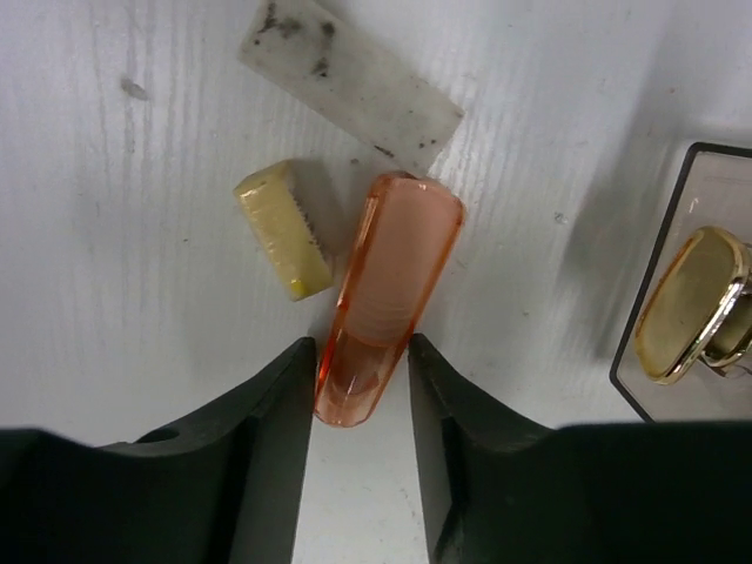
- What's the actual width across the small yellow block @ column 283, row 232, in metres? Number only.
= 0.013
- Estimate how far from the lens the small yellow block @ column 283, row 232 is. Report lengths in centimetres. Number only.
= 11.4
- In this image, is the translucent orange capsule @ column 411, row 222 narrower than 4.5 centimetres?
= yes
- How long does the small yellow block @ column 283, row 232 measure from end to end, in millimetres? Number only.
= 33
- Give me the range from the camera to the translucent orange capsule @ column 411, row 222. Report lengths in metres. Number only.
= 0.125
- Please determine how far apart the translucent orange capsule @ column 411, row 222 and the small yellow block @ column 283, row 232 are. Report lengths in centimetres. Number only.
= 3.4
